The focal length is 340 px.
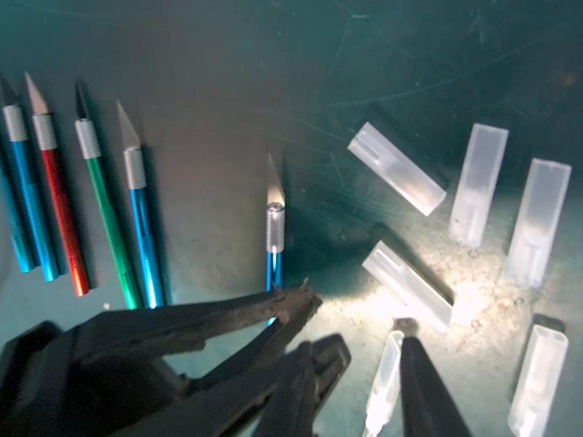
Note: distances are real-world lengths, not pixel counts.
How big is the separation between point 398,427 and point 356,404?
0.87 inches

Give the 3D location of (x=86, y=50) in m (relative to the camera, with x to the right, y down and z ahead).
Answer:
(-0.110, -0.087, 0.198)

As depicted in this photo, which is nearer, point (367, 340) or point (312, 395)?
point (312, 395)

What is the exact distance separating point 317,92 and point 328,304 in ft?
0.305

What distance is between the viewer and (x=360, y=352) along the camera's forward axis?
16.9cm

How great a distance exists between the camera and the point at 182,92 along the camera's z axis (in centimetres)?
17.4

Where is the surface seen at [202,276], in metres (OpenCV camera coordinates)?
(-0.047, 0.028, 0.207)

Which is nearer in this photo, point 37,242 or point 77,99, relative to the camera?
point 77,99

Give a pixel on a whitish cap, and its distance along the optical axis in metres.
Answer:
[385, 377], 0.156 metres

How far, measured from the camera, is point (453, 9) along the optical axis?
0.102 meters

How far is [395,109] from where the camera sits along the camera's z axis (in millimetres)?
123

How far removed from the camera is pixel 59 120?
229 millimetres

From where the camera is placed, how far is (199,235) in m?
0.198

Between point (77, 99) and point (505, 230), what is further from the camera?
point (77, 99)

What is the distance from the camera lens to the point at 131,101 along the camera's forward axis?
193mm

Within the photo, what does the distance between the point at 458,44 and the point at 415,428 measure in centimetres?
10.7

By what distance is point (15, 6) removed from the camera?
21.7cm

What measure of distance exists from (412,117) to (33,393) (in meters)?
0.135
